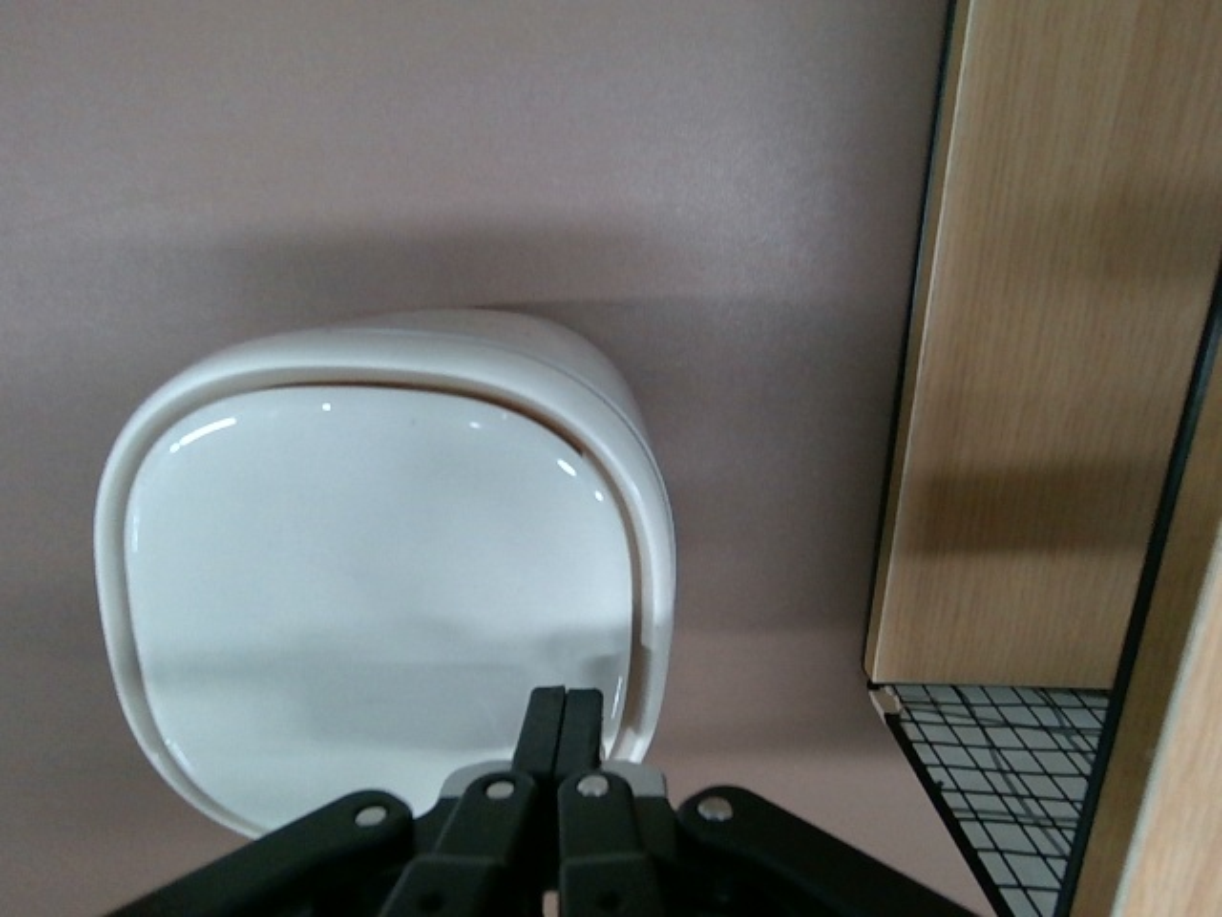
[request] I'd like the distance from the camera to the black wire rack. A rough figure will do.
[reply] 27cm
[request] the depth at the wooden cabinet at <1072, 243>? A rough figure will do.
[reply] 26cm
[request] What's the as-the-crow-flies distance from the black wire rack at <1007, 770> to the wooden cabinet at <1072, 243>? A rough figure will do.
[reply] 19cm
